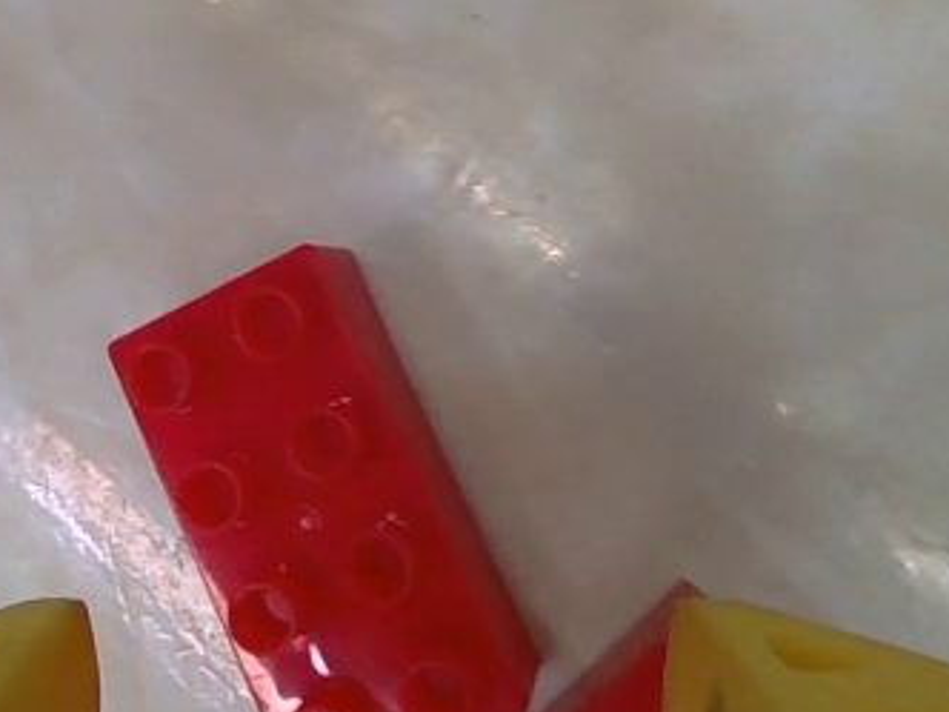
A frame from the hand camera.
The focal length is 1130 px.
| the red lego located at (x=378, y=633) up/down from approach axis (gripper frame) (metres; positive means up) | -0.030 |
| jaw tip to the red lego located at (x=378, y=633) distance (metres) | 0.045 |
